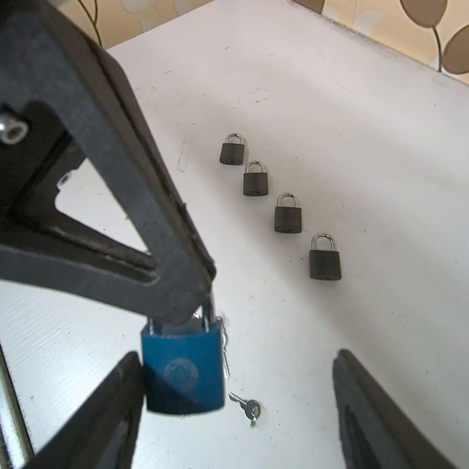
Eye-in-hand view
Which side of the blue padlock at pixel (183, 349) would I tap, right or left as seen in the image, to move it farther from the smallest padlock at pixel (256, 183)? Right
To swap the blue padlock at pixel (183, 349) and the smallest padlock at pixel (256, 183), which way should someone at the camera slide the smallest padlock at pixel (256, 183), left or right? Left
A laser rangefinder at the camera fires one pulse that strikes both the smallest padlock at pixel (256, 183) and the blue padlock at pixel (183, 349). Does the reflection off the smallest padlock at pixel (256, 183) come back earlier? No
Does the small silver key at pixel (250, 406) fall short of being as far from the camera as the blue padlock at pixel (183, 349)? No
